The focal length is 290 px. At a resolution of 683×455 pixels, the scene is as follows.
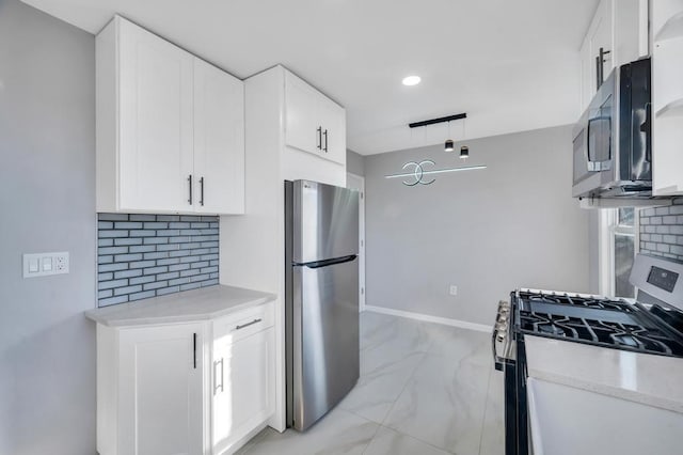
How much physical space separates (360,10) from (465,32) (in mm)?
626

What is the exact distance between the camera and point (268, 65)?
6.45 feet

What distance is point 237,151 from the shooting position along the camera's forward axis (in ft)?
6.76

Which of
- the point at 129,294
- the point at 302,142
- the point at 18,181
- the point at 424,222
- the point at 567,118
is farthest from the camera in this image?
the point at 424,222

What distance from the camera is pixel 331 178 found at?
246 centimetres

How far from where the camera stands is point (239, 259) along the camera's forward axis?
7.01ft

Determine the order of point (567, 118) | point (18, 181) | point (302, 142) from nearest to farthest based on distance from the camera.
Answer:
point (18, 181)
point (302, 142)
point (567, 118)

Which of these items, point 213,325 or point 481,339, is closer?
point 213,325

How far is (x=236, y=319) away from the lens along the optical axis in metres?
1.70

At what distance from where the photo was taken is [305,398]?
1.90 metres

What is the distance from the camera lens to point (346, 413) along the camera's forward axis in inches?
82.2

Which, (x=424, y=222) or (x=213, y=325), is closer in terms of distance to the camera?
(x=213, y=325)

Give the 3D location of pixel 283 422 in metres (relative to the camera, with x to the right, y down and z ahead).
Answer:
(-0.38, 1.27, 1.91)

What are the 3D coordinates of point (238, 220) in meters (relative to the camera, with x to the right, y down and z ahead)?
(-0.75, -0.05, 2.14)

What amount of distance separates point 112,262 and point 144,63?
43.9 inches

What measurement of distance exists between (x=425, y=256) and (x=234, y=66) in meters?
3.11

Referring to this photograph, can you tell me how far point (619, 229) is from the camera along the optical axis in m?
2.26

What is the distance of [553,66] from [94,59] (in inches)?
112

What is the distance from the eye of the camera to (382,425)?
6.45 ft

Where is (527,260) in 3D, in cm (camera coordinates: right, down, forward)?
(214, 37, 336)

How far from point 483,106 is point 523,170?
118 cm

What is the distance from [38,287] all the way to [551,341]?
230cm

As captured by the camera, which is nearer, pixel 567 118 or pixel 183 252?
pixel 183 252
